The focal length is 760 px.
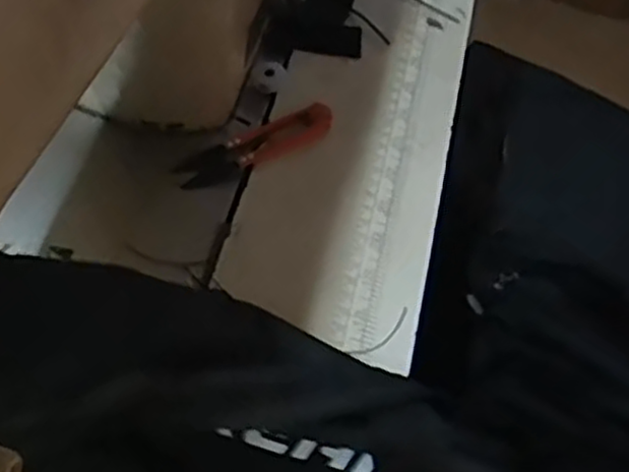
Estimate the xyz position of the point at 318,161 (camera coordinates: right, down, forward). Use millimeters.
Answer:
(2, -44, 448)

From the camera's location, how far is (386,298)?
0.41m

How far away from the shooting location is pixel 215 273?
1.311ft

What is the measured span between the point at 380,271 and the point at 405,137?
3.87 inches

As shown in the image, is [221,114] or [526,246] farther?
[526,246]

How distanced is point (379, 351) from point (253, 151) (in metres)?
0.14

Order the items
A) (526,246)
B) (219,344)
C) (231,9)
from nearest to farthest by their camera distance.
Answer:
(219,344)
(231,9)
(526,246)

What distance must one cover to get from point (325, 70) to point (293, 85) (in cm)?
2.9

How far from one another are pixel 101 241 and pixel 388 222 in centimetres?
16.1

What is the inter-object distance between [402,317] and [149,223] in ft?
0.47

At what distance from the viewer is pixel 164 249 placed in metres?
0.40

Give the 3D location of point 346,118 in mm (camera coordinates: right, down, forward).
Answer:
(18, -72, 469)

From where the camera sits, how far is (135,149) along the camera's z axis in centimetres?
43.5

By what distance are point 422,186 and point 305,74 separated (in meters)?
0.10

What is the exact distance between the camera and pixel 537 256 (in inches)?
20.80

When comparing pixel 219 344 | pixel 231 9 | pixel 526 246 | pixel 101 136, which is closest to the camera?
pixel 219 344

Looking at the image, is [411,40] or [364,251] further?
[411,40]

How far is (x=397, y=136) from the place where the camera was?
0.47 m

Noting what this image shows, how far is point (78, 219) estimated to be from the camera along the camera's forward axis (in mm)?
398

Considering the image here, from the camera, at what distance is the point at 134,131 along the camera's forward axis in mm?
441

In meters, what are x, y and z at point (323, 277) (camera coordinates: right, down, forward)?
(0.004, 0.022, 0.410)

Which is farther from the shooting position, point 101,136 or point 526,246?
point 526,246

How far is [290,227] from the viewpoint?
42.0cm
